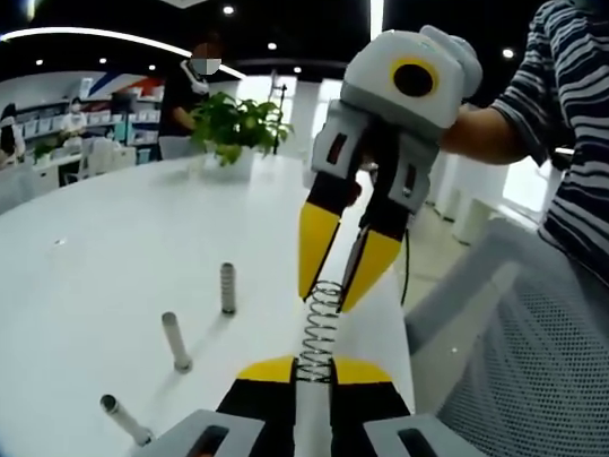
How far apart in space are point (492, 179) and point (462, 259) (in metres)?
4.453

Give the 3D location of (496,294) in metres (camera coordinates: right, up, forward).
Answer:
(0.209, -0.069, 0.191)

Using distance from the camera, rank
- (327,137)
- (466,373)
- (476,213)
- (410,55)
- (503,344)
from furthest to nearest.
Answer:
(476,213) → (466,373) → (503,344) → (327,137) → (410,55)

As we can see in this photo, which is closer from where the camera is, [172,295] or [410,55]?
[410,55]

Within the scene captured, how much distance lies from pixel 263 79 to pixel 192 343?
535.5cm

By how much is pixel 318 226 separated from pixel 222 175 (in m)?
0.783

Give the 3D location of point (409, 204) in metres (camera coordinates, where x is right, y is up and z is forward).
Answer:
(0.063, 0.015, 0.133)

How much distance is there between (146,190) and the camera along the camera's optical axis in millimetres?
604

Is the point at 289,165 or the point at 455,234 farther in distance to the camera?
the point at 455,234

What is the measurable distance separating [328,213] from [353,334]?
160 millimetres

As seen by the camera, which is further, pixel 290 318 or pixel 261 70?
pixel 261 70

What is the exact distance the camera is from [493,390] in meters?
0.135

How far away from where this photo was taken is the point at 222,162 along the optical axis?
78.0cm

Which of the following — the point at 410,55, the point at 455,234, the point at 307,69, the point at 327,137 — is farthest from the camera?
the point at 307,69

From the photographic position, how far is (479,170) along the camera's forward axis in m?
3.436

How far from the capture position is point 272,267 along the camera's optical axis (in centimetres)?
33.0

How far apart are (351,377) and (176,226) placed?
0.425m

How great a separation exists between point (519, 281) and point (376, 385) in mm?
230

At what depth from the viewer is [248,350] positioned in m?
0.190

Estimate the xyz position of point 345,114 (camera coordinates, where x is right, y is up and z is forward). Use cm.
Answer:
(2.6, 7.8, 14.8)

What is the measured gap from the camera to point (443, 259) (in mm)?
2447

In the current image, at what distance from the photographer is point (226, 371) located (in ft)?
0.537

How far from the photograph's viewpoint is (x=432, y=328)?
23.3 centimetres
